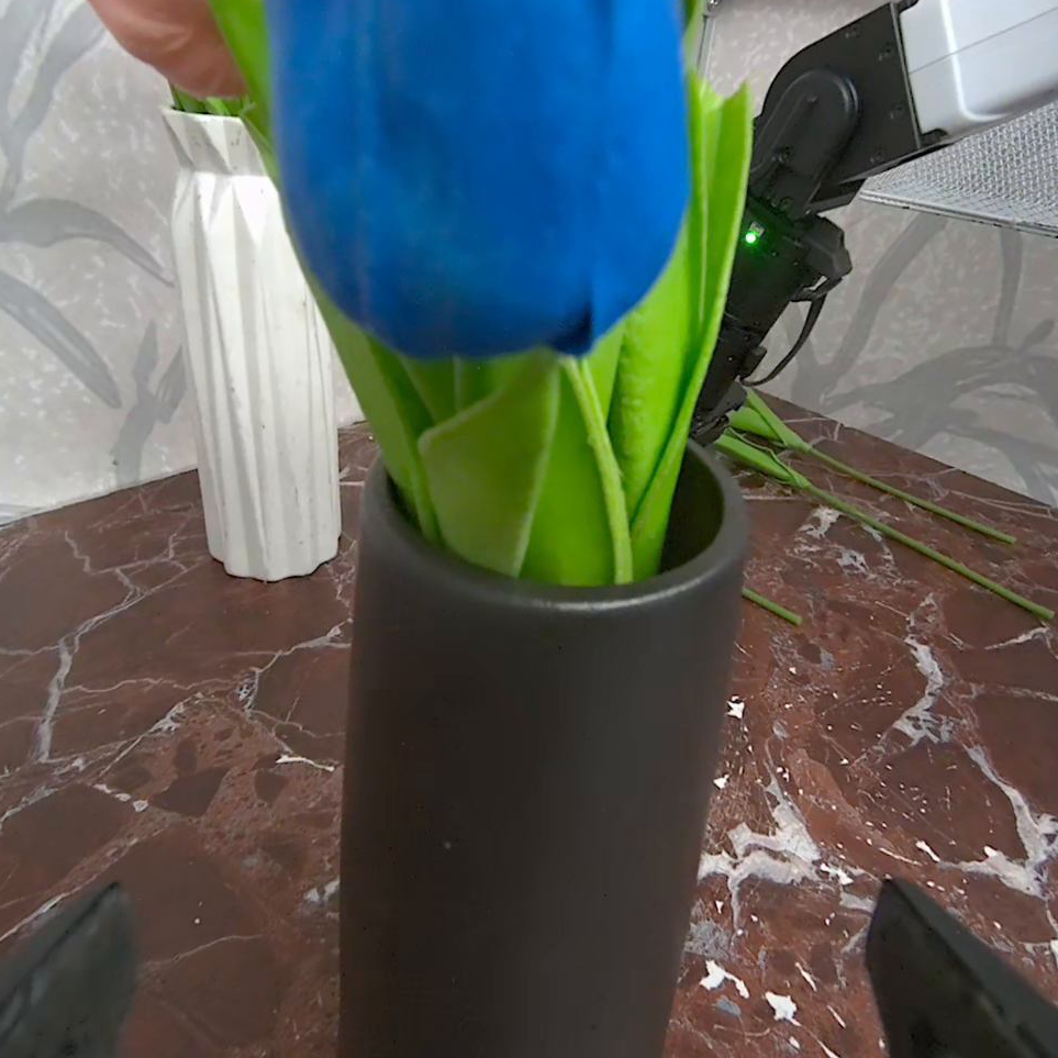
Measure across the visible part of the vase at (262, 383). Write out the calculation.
True span: about 23.7 cm
Opposite edges: (234, 118), (284, 577)
Apparent span = sqrt((284 - 234)^2 + (577 - 118)^2) = 462 px
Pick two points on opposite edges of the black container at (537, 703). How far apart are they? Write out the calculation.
True span: about 6.5 cm
Opposite edges: (344, 793), (704, 816)
Apparent span = sqrt((704 - 344)^2 + (816 - 793)^2) = 361 px
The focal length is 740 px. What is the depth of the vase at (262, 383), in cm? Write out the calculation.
Depth = focal length * true span / apparent span = 740 * 23.7 / 462 = 38.0 cm
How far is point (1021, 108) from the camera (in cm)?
29.5
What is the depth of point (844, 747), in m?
0.377
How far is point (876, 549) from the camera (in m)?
0.536
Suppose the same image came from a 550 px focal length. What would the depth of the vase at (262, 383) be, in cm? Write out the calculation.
Depth = focal length * true span / apparent span = 550 * 23.7 / 462 = 28.2 cm
